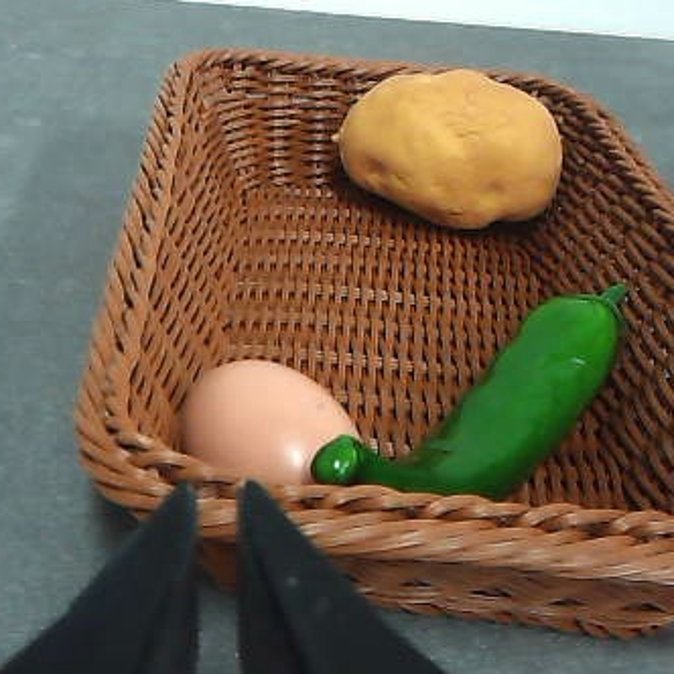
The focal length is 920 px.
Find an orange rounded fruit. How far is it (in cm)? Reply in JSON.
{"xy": [451, 147], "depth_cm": 37.4}
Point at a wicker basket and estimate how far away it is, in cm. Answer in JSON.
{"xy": [165, 268], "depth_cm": 28.9}
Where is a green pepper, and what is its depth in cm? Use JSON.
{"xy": [508, 398], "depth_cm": 27.5}
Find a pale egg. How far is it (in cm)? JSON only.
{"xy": [264, 417], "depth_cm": 24.1}
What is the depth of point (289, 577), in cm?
9.4
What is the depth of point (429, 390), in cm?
31.8
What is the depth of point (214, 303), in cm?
33.5
